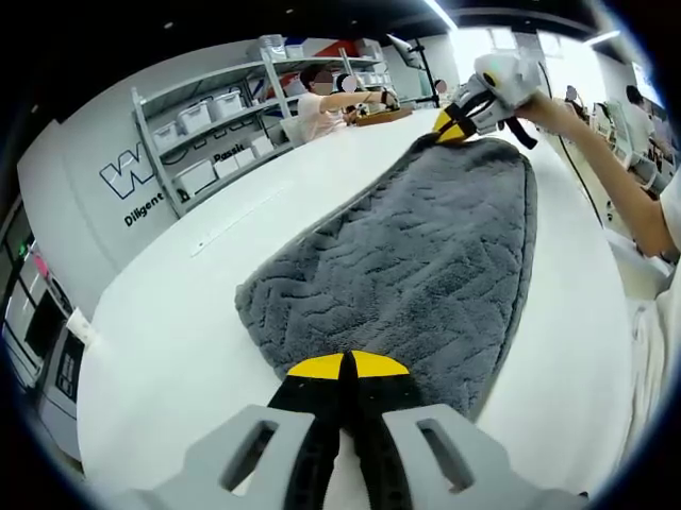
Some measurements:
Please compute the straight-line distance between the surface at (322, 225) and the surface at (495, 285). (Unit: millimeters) roughly 142 mm
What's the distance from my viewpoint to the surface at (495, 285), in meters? About 0.114 m.
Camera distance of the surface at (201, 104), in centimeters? I'd estimate 138.3 cm.
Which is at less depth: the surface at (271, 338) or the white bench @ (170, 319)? The nearer one is the surface at (271, 338).
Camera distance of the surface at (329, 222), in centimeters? Somewhere near 19.4 cm.
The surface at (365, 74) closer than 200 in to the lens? Yes
